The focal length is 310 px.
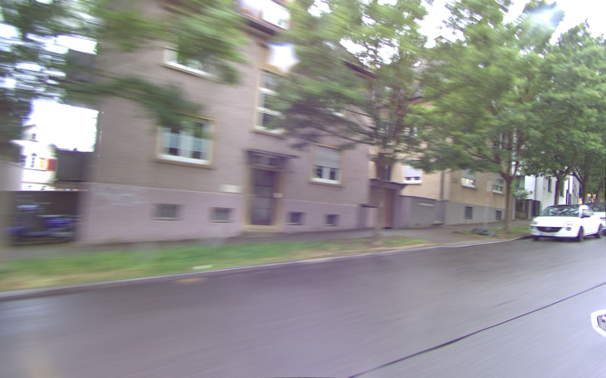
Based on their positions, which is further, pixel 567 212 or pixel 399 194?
pixel 399 194

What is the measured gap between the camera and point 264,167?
480 inches

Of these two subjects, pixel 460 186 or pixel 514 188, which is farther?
pixel 514 188

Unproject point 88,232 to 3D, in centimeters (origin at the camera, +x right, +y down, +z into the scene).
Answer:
(-628, 115, 902)

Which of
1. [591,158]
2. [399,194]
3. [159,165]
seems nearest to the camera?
[159,165]

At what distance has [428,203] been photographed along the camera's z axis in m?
17.2

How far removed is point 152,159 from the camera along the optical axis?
9.96 meters

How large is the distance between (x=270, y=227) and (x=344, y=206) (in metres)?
3.86

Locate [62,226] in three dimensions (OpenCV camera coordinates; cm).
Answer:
(-720, 100, 921)

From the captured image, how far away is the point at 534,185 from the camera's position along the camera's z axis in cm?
2765

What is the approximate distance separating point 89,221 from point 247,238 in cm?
469

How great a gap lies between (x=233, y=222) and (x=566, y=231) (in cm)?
1323

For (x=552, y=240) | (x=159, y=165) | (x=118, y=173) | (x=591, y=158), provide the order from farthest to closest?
1. (x=591, y=158)
2. (x=552, y=240)
3. (x=159, y=165)
4. (x=118, y=173)

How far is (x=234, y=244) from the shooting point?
837 cm

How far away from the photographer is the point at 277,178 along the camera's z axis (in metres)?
12.6

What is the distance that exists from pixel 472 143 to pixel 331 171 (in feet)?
21.1

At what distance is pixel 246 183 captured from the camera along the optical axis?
1183cm

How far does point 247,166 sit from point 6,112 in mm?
6999

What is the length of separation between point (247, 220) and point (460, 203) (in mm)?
14028

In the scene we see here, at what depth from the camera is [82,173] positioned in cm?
964

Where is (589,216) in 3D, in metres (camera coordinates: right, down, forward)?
(12.39, 1.06, 13.53)

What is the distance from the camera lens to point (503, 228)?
51.2 ft

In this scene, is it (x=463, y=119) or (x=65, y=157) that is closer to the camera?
(x=65, y=157)
